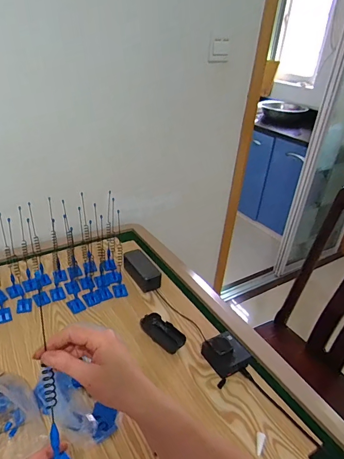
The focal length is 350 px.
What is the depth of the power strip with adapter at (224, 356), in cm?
72.9
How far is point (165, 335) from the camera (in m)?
0.77
